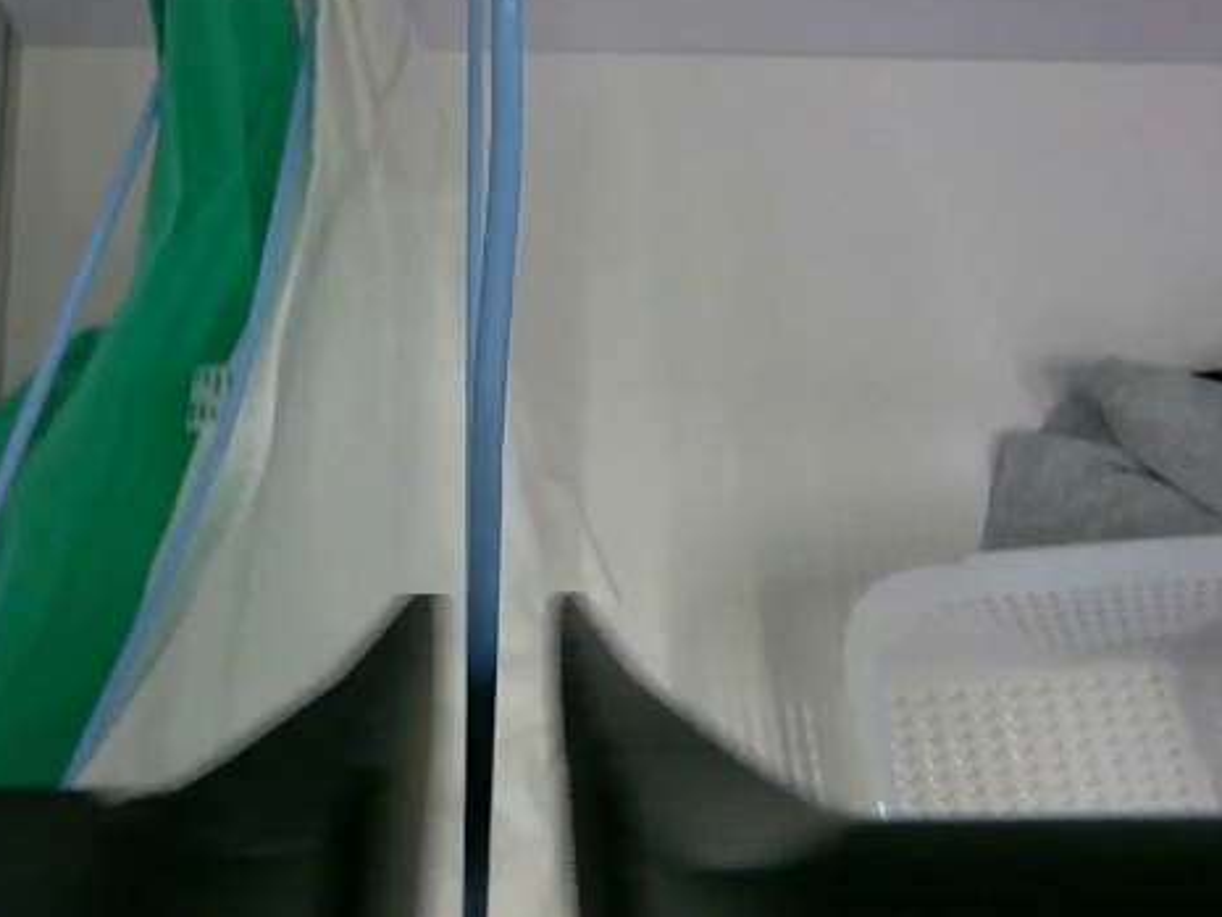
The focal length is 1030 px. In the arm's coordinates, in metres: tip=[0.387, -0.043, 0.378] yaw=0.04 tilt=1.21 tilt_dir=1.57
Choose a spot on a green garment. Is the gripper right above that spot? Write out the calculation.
Green garment: at (59, 589)
Going straight down, the gripper lands at: (414, 777)
Error right in the image ≈ -0.082 m
Error up in the image ≈ 0.017 m
Image right, in the arm's axes = (cos(yaw), sin(yaw)) = (cos(0.04), sin(0.04)) = (0.999, 0.040)
Image up, in the arm's axes = (-sin(yaw), cos(yaw)) = (-0.040, 0.999)
Move = error right × image right + error up × image up = -0.082 × (0.999, 0.040) + 0.017 × (-0.040, 0.999) = (-0.083, 0.014) m
Target = tip + move = (0.387, -0.043) + (-0.083, 0.014) = (0.304, -0.029) m
Distance to move = √((-0.083)² + 0.014²) = 0.084 m
Lined up (within 0.02 m)? 0.084 ≥ 0.02, so no
